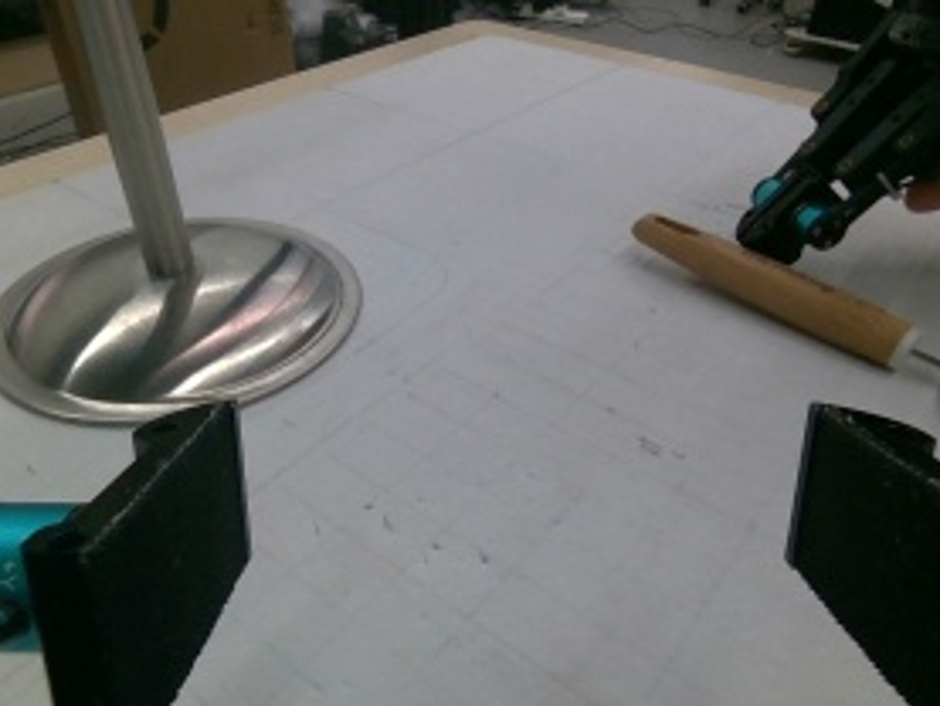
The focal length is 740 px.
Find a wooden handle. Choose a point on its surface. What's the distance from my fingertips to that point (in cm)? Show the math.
Where the fingertips would meet: at (511, 456), depth ≈ 11.4 cm
Wooden handle: at (795, 296), depth ≈ 29.9 cm
Forward = object depth − fingertip depth = 29.9 − 11.4 = 18.5 cm
Right of the fingertips ≈ 13.2 cm
Down from the fingertips ≈ -5.3 cm
Straight-line distance = √(forward² + right² + down²) = √(18.5² + 13.2² + (-5.3)²) = 23.3 cm
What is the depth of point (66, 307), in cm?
29.1
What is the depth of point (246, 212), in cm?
37.3
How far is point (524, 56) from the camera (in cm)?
58.9
